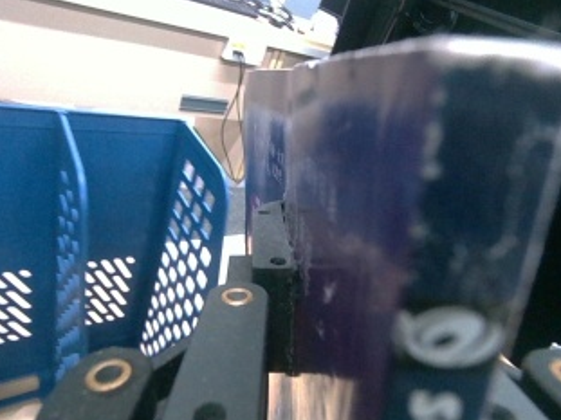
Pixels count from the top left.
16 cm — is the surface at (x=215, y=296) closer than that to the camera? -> yes
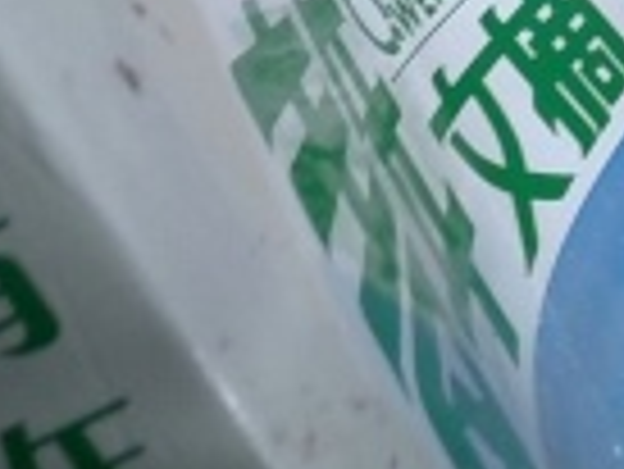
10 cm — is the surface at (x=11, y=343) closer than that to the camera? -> yes
